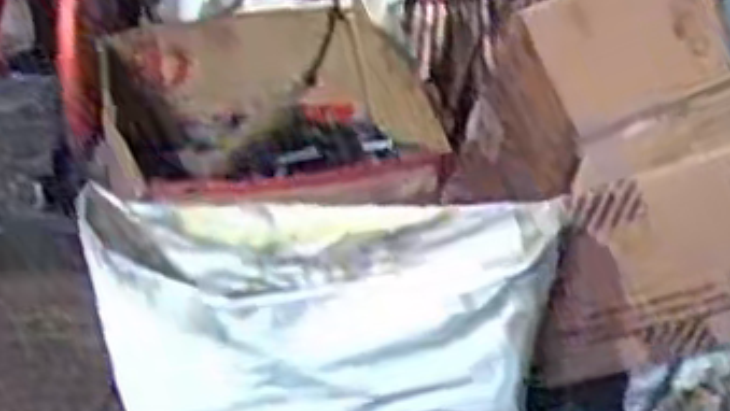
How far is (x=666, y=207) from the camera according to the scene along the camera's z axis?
4.050 ft

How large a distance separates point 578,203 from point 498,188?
0.410 m

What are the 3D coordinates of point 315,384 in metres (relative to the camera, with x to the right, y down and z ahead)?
(-0.044, 0.158, 1.195)

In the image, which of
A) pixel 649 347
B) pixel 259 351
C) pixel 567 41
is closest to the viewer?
pixel 259 351

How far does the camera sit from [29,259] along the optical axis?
1.643 meters

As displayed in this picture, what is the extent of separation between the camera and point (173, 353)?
1.198 meters

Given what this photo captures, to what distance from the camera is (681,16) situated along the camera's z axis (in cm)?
161.8

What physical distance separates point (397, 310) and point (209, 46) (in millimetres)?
508

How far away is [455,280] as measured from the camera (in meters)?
1.188

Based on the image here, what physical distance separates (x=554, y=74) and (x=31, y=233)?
2.161 ft

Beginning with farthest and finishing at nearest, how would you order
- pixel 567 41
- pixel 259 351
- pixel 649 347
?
1. pixel 567 41
2. pixel 649 347
3. pixel 259 351

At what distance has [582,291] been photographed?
1.262 meters

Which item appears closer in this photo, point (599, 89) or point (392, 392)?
point (392, 392)

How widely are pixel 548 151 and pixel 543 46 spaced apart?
0.128 m

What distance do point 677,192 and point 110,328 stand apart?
533mm

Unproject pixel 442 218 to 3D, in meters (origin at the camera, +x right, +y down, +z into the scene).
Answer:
(0.070, 0.012, 1.222)

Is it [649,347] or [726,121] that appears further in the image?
[726,121]

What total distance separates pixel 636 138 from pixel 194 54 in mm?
555

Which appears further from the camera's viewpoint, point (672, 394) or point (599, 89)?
point (599, 89)

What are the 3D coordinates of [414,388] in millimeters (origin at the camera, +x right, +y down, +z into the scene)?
(45, 165, 1212)

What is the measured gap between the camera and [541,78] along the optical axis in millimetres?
1593

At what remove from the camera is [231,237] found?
4.064ft

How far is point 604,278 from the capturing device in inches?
49.47
